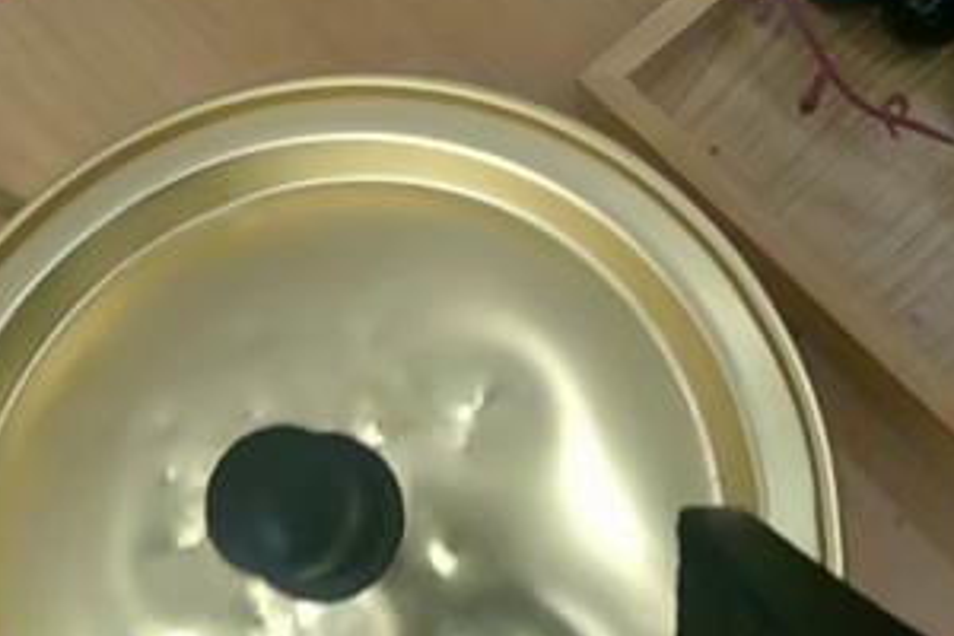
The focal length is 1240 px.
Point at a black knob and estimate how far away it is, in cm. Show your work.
Pixel: (300, 504)
Opposite edges: (305, 430), (305, 599)
Size in the image = 599 - 430 = 169 px
Real size ~ 2.7 cm
Depth = focal length * real size / size in the image = 1240 * 2.7 / 169 = 19.8 cm
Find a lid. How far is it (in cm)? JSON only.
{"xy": [300, 615], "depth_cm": 20.2}
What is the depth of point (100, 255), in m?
0.23
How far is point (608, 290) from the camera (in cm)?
22.1
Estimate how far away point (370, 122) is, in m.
0.23
